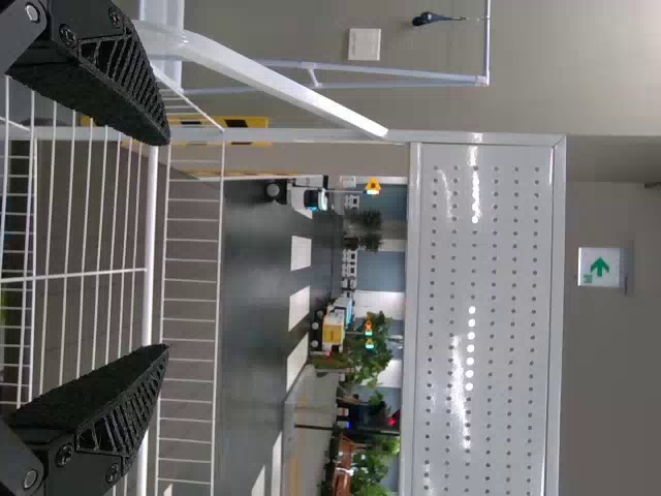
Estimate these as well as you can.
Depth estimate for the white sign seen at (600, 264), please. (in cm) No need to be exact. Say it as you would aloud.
two hundred thirty-two centimetres

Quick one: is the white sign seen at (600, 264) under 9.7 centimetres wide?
no

